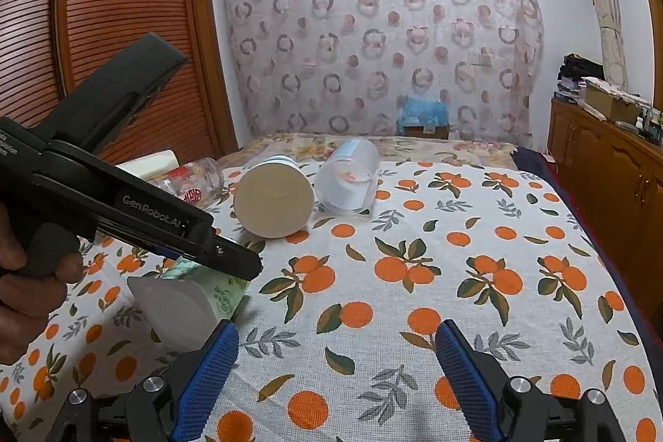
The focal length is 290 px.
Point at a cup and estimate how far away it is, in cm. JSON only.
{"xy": [347, 179], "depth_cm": 27.6}
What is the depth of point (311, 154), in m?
1.264
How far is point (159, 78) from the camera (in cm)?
11.1
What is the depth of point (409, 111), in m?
1.835
